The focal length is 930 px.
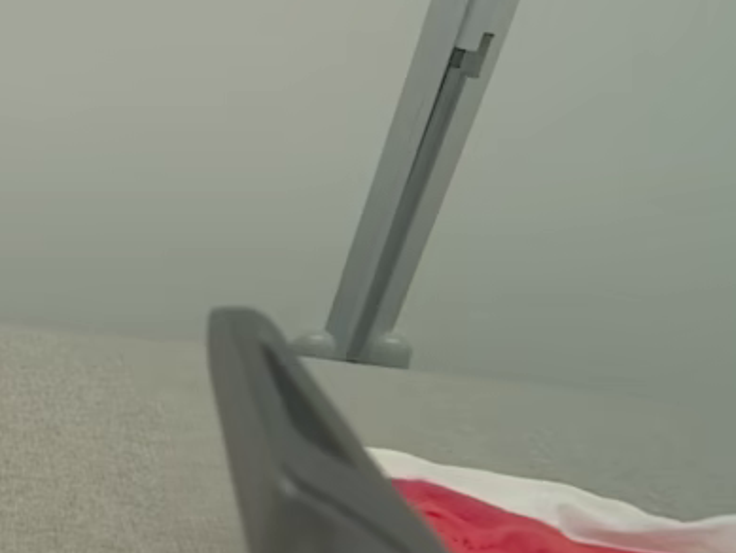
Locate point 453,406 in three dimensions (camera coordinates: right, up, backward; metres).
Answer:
(0.039, -0.064, -0.495)

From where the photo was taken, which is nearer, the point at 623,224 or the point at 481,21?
the point at 481,21

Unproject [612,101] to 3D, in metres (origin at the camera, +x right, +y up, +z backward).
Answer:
(0.184, 0.139, -0.835)

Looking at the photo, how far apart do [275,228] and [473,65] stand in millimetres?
195

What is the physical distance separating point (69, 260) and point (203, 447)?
1.266 ft

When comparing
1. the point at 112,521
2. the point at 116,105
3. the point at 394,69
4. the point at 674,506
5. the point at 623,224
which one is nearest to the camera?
the point at 112,521

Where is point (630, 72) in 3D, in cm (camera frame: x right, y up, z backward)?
(19.6, 16.0, -82.8)

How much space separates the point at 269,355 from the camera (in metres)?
0.10

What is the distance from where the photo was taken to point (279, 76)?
2.359 ft

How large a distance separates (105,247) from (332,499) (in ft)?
2.21

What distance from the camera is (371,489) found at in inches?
3.26

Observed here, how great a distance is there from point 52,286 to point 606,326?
1.635 feet

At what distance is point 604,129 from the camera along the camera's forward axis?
844 mm

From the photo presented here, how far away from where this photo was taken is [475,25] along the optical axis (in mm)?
768

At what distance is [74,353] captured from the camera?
43.1cm

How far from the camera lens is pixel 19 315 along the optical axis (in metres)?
0.72

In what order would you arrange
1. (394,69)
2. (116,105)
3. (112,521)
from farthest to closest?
(394,69) → (116,105) → (112,521)

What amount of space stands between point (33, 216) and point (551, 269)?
450 millimetres

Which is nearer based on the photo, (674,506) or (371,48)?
(674,506)

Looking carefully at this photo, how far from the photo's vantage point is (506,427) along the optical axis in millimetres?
490

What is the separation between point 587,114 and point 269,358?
769 millimetres

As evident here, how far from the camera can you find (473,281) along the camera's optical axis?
870mm
